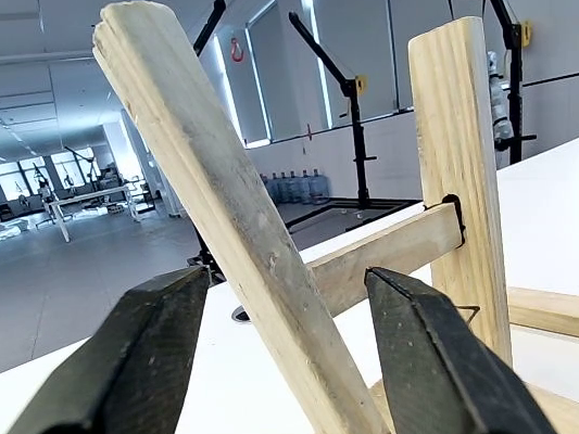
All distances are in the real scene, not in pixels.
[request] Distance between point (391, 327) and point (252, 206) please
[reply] 5.5 cm.
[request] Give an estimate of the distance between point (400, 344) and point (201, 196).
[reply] 7.1 cm.
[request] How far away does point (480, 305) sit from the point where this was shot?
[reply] 19.1 cm.
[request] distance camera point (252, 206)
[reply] 10.7 cm.
